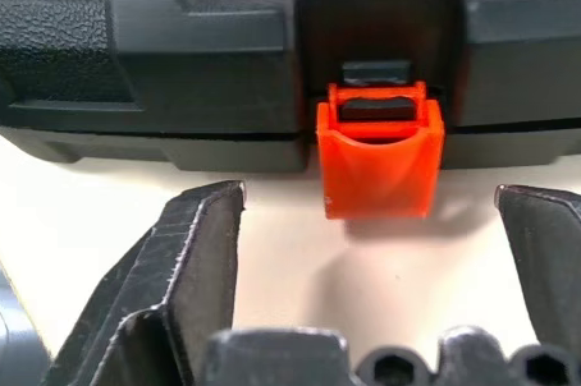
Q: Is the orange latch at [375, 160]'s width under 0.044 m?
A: yes
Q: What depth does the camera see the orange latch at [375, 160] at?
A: Somewhere near 110 mm.
